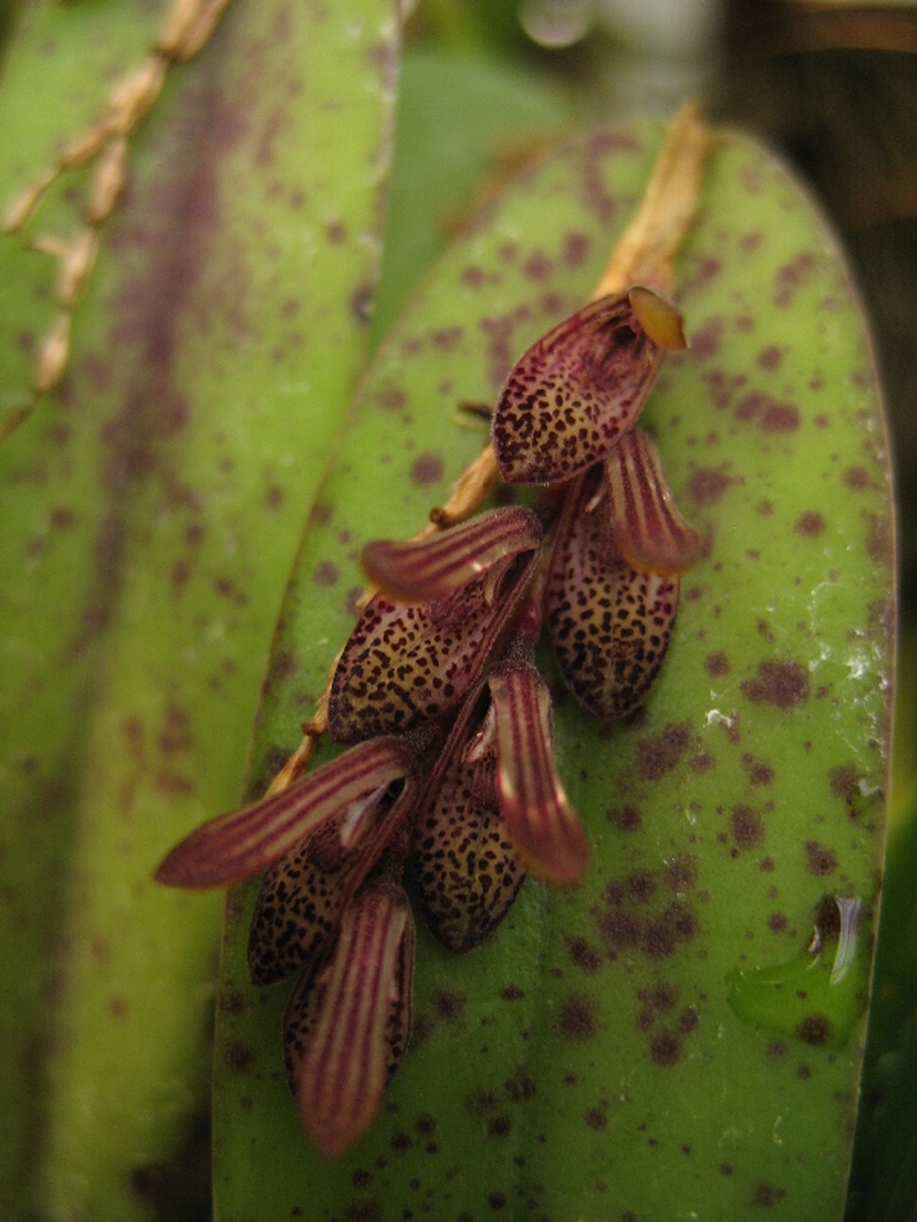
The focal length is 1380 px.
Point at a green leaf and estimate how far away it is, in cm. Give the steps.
Pixel: (651, 790)
Opposite edges: (560, 1218), (720, 141)
Size in the image = √((720 − 560)² + (1218 − 141)²) = 1089 px
Physical size ≈ 4.3 cm
Depth = focal length × physical size / size in the image = 1380 × 4.3 / 1089 = 5.4 cm
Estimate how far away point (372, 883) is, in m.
0.05
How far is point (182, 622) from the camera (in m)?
0.07
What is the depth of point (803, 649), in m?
0.06
